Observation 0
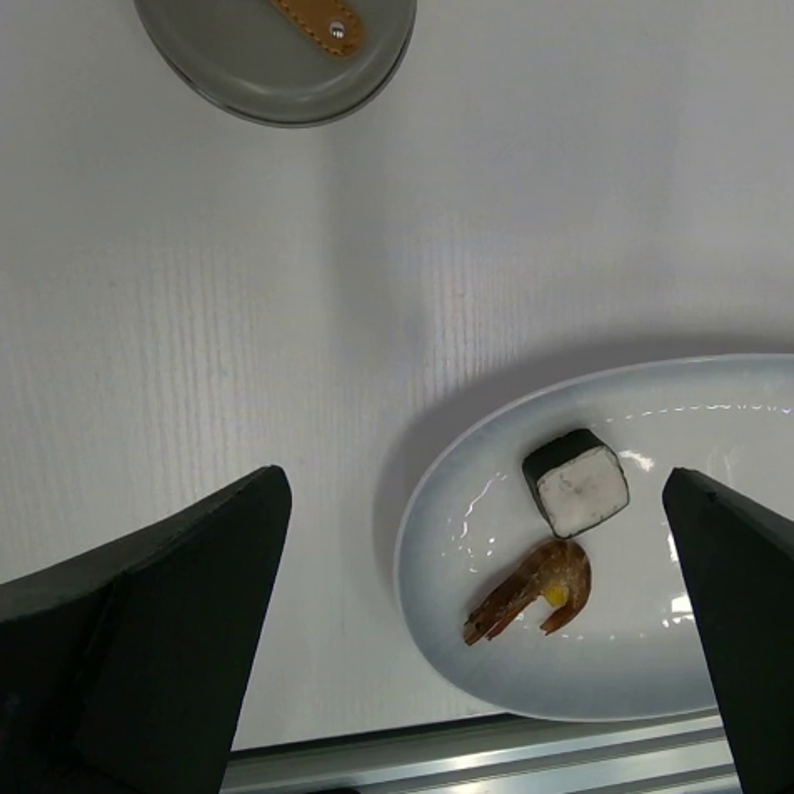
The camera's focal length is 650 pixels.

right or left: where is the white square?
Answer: right
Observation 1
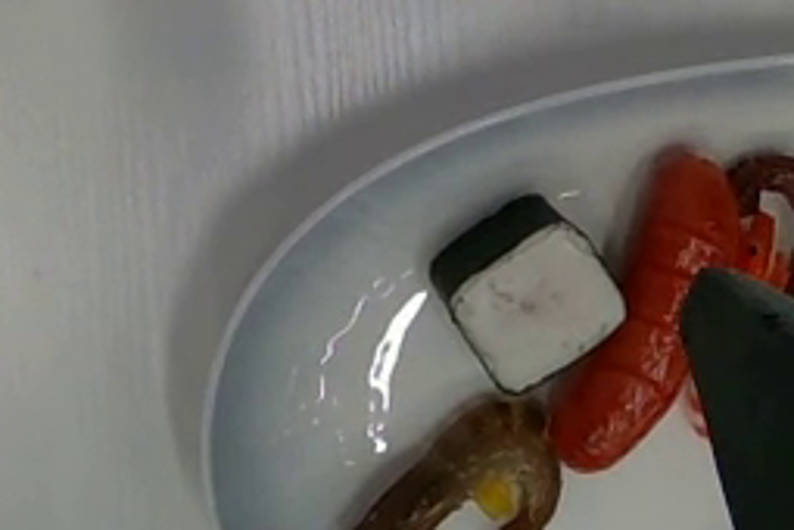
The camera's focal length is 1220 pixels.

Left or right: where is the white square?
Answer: right
